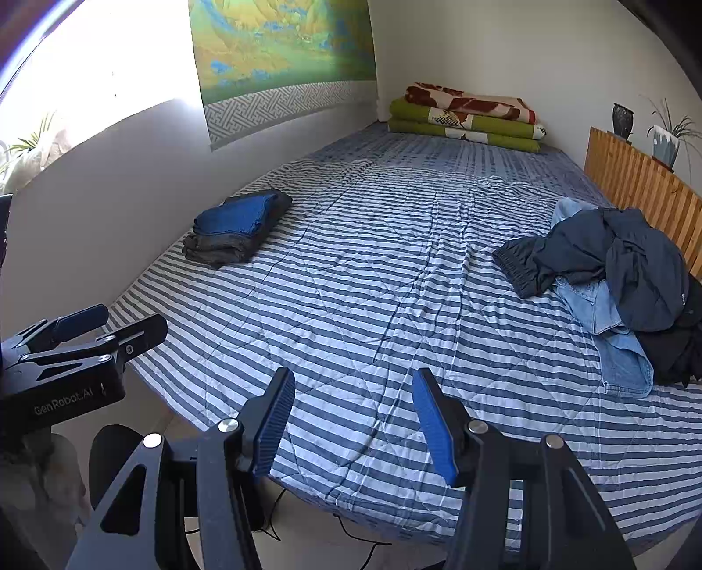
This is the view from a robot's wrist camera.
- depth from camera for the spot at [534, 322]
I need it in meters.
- Roughly 0.336 meters from the viewpoint.
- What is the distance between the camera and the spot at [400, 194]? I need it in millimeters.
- The depth is 669 millimeters.
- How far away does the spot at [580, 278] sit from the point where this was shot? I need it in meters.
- The spot at [580, 278] sits about 0.319 meters away.
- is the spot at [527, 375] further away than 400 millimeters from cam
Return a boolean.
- false
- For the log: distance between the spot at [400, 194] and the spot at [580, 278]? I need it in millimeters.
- Around 491 millimeters, point to point.
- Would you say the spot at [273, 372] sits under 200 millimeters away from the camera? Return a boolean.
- false
